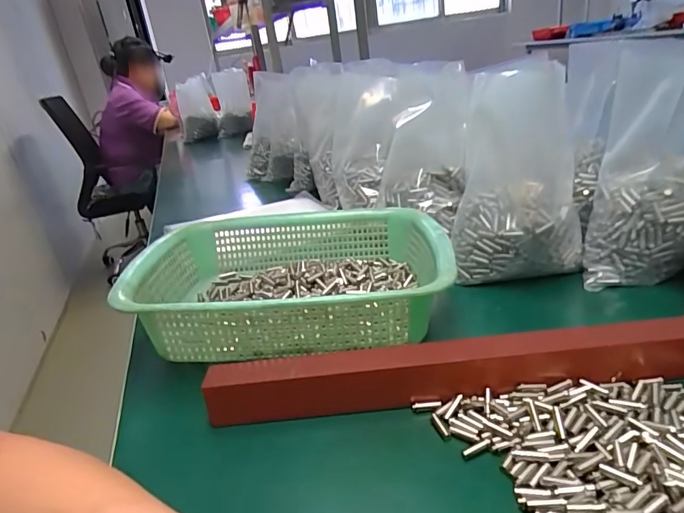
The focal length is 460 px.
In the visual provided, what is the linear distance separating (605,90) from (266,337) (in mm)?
452

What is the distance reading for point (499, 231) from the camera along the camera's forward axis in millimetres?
465

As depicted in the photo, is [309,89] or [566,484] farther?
[309,89]

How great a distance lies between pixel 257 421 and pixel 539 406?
20.3 cm

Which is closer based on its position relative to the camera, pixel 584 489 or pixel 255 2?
pixel 584 489

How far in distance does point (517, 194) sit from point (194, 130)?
4.485 feet

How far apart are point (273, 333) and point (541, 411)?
0.688 ft

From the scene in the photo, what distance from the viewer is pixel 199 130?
1597mm

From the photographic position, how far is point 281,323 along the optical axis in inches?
14.73

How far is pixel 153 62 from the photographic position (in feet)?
6.908

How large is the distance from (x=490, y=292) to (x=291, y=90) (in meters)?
0.584

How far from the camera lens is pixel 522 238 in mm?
457

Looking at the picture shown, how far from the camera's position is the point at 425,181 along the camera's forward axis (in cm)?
55.5

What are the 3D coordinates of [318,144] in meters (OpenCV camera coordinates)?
(-0.047, -0.222, 0.909)

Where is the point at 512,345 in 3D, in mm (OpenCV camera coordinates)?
(124, 65, 334)

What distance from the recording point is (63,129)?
201.0cm

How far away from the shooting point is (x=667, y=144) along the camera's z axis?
17.10 inches

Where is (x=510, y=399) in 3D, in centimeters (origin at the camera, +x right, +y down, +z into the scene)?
(12.1, 10.3, 33.1)

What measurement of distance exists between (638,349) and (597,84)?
1.080 ft

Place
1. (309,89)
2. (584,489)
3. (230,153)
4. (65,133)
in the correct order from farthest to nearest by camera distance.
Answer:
(65,133)
(230,153)
(309,89)
(584,489)

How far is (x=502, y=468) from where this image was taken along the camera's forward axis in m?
0.282

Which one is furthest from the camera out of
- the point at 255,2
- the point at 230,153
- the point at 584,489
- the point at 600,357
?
the point at 230,153

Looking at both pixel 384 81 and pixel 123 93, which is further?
pixel 123 93
